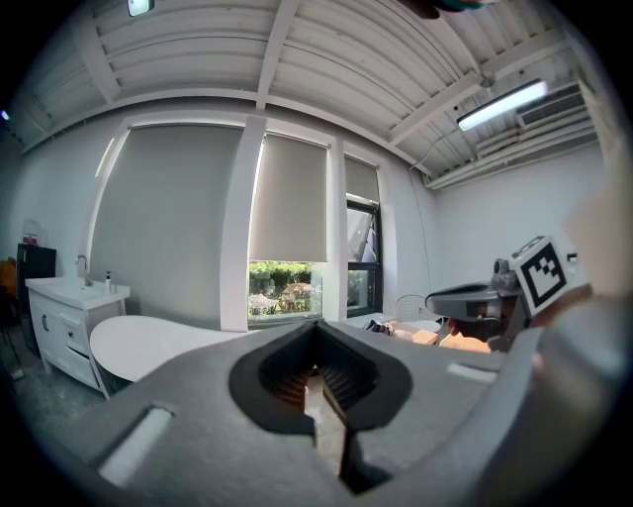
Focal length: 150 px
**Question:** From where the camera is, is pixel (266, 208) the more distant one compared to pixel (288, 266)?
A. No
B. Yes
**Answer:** A

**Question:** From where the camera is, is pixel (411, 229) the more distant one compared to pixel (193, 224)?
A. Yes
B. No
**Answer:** A

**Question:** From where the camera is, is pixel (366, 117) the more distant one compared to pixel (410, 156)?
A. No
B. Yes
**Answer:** A

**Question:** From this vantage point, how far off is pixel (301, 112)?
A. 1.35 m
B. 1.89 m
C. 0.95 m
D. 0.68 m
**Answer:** A

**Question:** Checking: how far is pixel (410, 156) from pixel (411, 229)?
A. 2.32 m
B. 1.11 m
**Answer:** B

